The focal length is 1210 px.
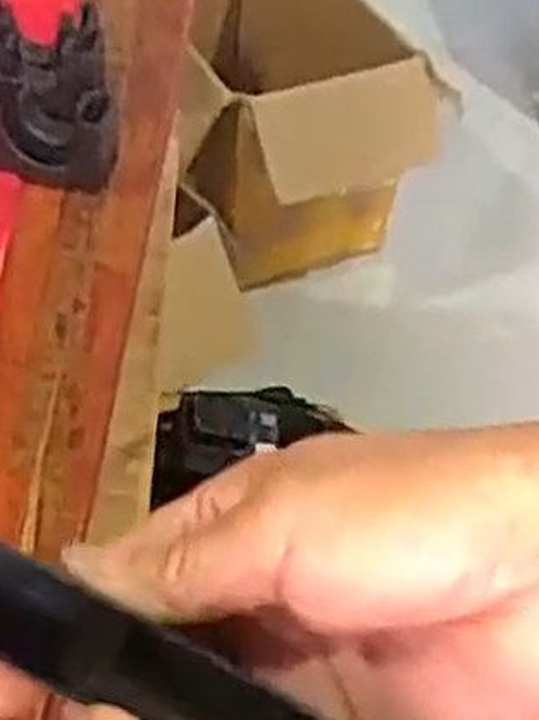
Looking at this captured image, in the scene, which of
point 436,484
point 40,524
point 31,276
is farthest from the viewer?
point 31,276

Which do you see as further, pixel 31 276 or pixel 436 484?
pixel 31 276

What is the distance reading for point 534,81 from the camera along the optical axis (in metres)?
1.586

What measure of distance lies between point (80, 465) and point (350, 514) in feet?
0.566

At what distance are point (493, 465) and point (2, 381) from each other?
0.725 ft

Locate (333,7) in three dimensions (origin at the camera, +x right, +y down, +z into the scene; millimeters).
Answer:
(60, -331, 1218)

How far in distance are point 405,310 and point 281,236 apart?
0.474 ft

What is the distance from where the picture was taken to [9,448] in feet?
1.308

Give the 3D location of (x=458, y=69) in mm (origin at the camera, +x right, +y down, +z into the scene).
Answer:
(224, -338, 1504)

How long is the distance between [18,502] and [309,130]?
713mm

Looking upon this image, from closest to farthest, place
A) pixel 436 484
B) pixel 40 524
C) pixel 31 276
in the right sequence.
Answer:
1. pixel 436 484
2. pixel 40 524
3. pixel 31 276

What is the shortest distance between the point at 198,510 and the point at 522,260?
106.5 cm

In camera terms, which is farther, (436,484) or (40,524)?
(40,524)

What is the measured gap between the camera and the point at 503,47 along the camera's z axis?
1587 millimetres

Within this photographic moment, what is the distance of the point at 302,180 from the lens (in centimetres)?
107.7

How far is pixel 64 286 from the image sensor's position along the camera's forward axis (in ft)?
1.519

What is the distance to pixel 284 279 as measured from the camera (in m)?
1.218

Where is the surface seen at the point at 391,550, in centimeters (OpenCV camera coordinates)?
(2.5, 3.9, 24.3)

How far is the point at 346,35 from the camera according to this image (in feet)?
4.034

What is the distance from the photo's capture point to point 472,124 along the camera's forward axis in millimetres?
1388

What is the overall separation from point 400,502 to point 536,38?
1.452 m

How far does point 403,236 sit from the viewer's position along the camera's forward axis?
126.8 centimetres
